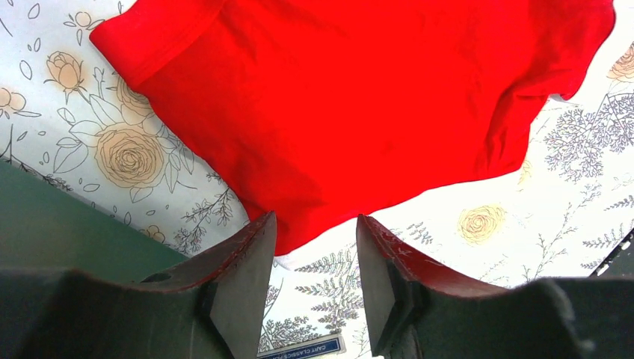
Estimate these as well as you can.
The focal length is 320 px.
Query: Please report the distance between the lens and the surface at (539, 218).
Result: 23.7 centimetres.
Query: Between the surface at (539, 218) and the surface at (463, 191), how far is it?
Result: 6.8 centimetres.
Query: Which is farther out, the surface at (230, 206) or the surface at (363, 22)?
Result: The surface at (230, 206).
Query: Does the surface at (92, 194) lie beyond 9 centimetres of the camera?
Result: Yes.
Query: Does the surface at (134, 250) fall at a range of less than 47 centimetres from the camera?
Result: Yes.
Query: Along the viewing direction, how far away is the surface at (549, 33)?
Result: 19.3 centimetres.
